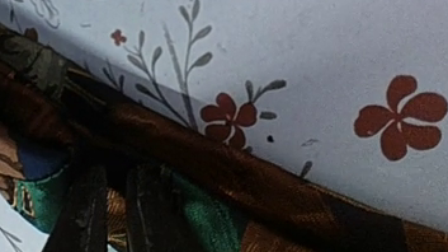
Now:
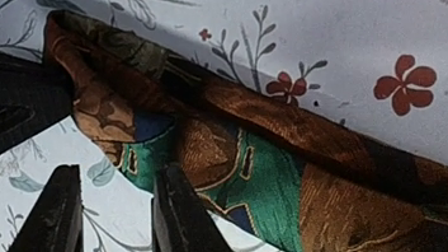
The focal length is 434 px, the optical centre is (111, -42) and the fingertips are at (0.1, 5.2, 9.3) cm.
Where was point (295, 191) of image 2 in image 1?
out of view
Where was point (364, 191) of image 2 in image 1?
out of view
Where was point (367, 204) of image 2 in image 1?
out of view
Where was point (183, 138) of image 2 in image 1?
[86, 176]
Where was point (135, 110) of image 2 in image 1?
[18, 142]
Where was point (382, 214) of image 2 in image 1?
out of view
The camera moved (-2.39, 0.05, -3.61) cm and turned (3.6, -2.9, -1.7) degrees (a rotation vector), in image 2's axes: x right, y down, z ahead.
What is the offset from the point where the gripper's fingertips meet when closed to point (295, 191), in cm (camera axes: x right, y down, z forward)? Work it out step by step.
In image 1: out of view, so can't triangulate
Estimated depth ~ 10.1 cm
Right of the camera ~ 5.1 cm
Down from the camera ~ 6.4 cm
Offset = (right, down, depth) - fingertips = (5.1, 6.4, 10.1) - (0.1, 5.2, 9.3) = (5.0, 1.2, 0.8) cm
Is that point where the fingertips would close? maybe
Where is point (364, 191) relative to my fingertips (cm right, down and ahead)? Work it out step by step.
In image 1: out of view, so can't triangulate
Estimated depth ~ 9.0 cm
Right of the camera ~ 6.7 cm
Down from the camera ~ 6.1 cm
Offset = (right, down, depth) - fingertips = (6.7, 6.1, 9.0) - (0.1, 5.2, 9.3) = (6.6, 0.9, -0.3) cm
Is that point where the fingertips would close? no
